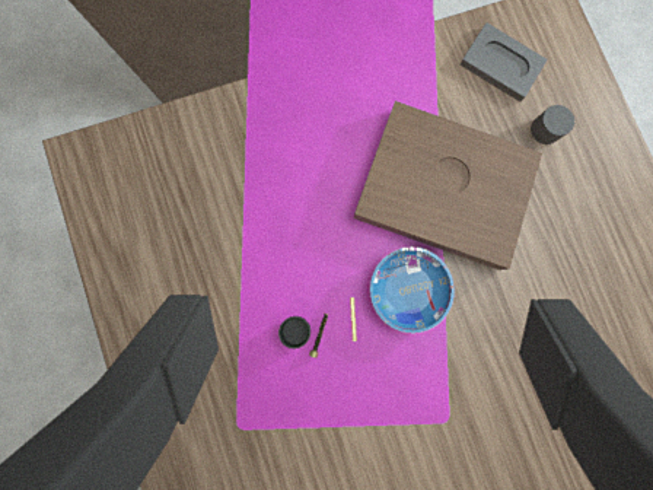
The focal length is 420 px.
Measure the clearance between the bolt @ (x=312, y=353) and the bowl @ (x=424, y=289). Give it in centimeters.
About 4.5 cm.
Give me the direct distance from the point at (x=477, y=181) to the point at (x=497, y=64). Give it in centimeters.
About 14.5 cm.
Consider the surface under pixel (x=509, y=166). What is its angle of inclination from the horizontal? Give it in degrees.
About 0°.
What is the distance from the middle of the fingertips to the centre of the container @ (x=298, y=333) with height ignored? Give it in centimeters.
About 5.5 cm.
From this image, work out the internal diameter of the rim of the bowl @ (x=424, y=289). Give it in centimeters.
About 7.7 cm.
